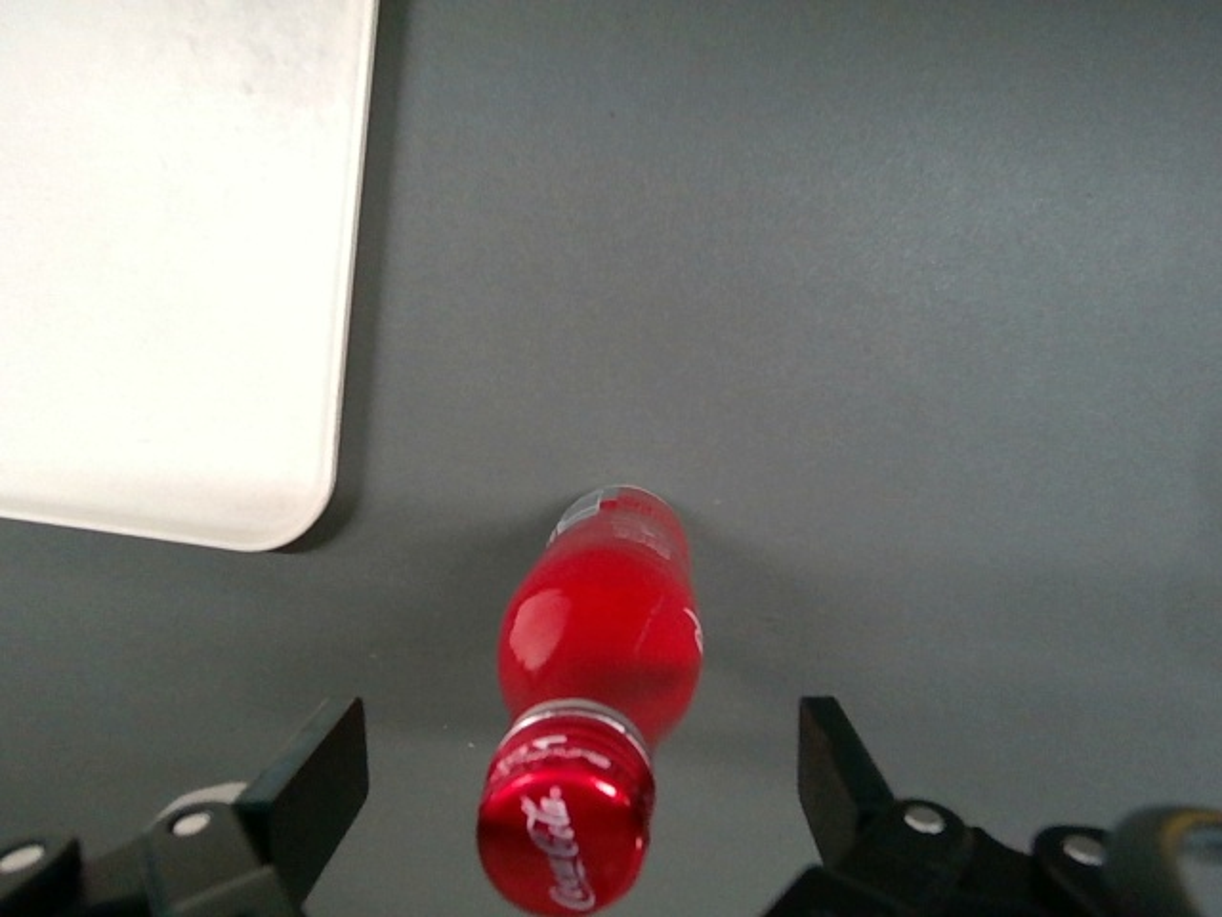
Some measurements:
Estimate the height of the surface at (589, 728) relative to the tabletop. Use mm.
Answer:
171 mm
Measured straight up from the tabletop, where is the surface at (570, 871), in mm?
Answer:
179 mm
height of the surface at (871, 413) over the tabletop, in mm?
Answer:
0 mm
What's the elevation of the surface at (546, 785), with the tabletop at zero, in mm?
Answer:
180 mm
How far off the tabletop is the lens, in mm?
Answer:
289 mm
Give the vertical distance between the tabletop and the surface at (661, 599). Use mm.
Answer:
124 mm
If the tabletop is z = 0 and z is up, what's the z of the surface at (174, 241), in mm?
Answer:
0 mm
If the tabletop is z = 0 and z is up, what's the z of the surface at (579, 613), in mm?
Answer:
130 mm
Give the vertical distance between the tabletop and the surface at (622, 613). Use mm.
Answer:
130 mm
